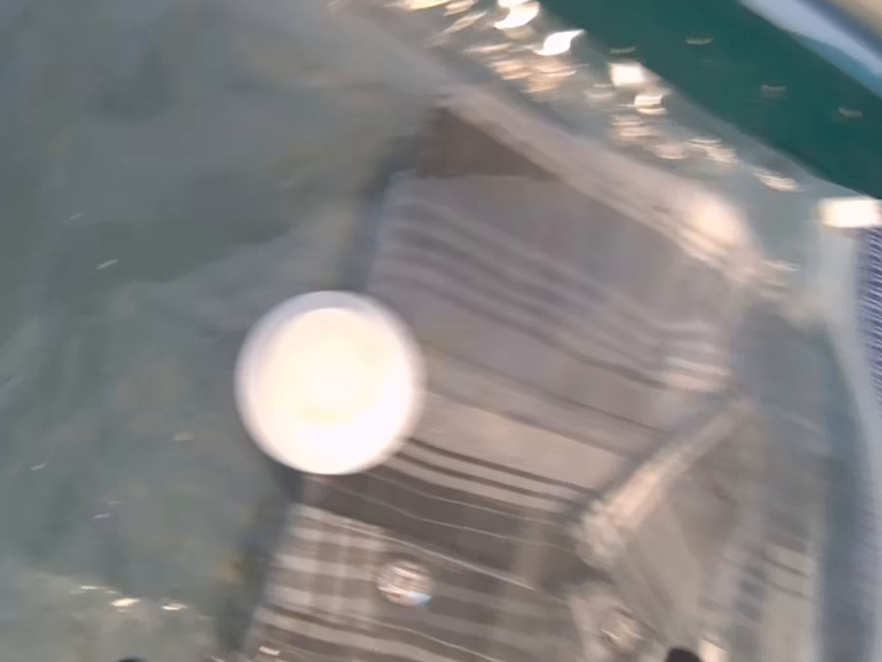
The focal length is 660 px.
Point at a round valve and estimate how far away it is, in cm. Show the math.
Position in the image: (329, 383)
Endpoints: (233, 383), (426, 383)
Size in pixels = 426 - 233 = 193 px
True size ≈ 6.6 cm
Distance = focal length * true size / size in pixels = 660 * 6.6 / 193 = 22.6 cm
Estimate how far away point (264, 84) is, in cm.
22.7
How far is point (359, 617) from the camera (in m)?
0.216
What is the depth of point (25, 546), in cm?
18.1
